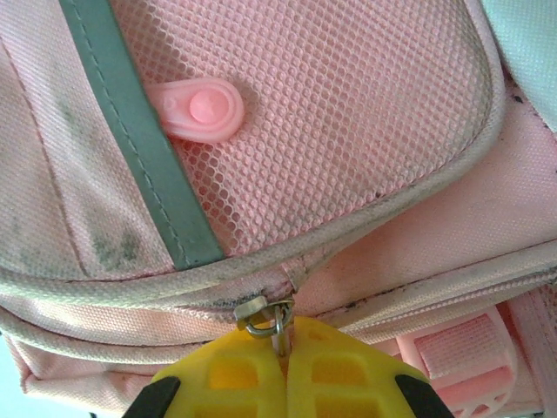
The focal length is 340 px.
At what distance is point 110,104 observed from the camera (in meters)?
0.074

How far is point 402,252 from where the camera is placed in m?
0.100

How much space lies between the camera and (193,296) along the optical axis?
0.260 feet

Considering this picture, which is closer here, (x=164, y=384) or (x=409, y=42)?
(x=164, y=384)

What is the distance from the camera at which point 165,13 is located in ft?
0.257

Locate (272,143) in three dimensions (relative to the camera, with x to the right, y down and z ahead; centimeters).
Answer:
(-0.1, -1.6, 8.1)

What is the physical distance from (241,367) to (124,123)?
5.8cm

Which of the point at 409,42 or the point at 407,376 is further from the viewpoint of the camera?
the point at 409,42

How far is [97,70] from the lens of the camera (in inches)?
2.89

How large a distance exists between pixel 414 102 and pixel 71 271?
9.1 cm

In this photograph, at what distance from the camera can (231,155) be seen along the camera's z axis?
0.079 m

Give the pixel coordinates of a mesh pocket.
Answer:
[348, 114]

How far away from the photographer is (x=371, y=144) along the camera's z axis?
8.3 centimetres

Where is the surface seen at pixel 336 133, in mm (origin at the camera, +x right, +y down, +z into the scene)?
(14, -19, 83)

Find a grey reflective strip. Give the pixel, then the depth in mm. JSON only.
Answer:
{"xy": [140, 140], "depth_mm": 75}

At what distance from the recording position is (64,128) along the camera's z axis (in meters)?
0.074

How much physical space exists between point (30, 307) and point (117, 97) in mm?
61

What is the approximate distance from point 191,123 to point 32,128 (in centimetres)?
3.5
